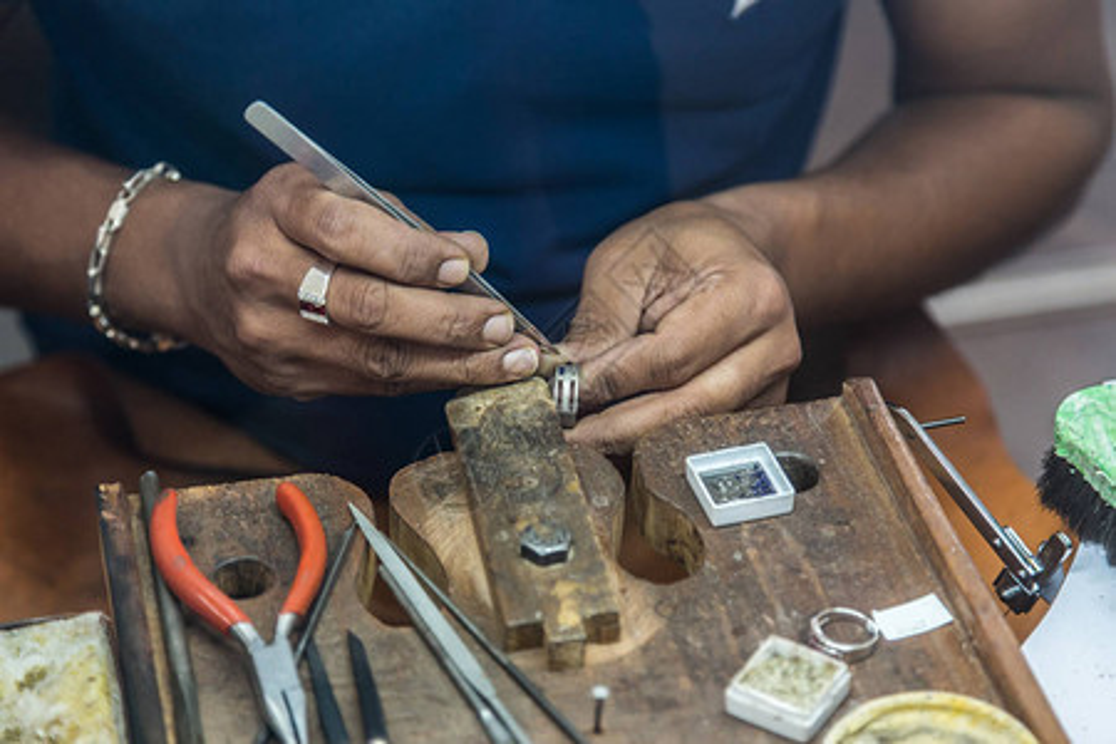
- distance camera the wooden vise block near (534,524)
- approx. 68.8 centimetres
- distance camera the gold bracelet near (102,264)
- approx. 90.2 centimetres
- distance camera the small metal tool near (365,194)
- approx. 75.9 centimetres
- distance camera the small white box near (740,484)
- approx. 71.7 centimetres
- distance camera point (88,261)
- approx. 91.1 centimetres
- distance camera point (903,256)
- approx. 101.6 centimetres
